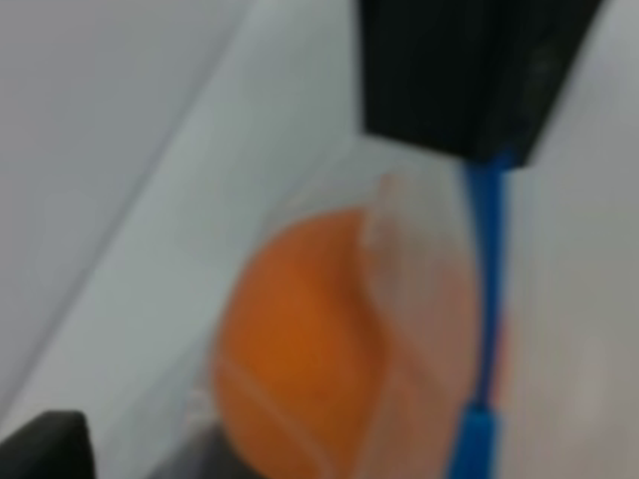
<question>Locate an orange fruit with one point.</question>
<answer>(308, 365)</answer>
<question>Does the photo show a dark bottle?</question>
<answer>No.</answer>
